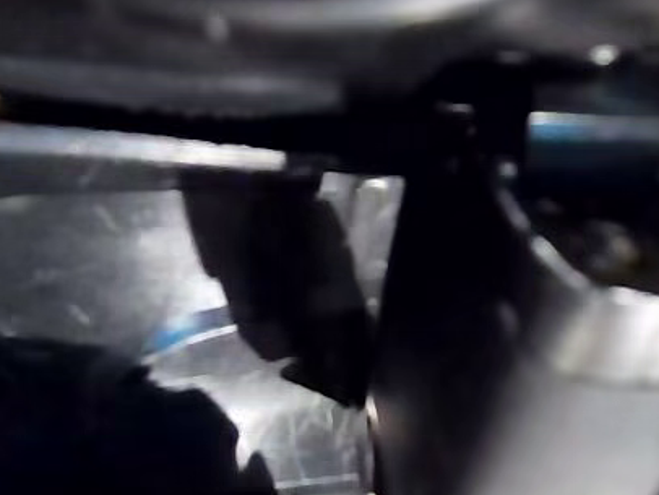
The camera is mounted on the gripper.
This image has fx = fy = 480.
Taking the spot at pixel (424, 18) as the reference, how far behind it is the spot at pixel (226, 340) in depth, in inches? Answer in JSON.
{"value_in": 1.5}
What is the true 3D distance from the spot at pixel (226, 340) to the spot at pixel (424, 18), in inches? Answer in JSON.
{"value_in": 2.5}
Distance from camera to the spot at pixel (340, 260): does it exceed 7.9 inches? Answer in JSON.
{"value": false}
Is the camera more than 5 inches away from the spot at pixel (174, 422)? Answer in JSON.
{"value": false}
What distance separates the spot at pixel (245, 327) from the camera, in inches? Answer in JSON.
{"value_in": 3.4}
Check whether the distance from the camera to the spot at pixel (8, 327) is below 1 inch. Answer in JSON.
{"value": false}
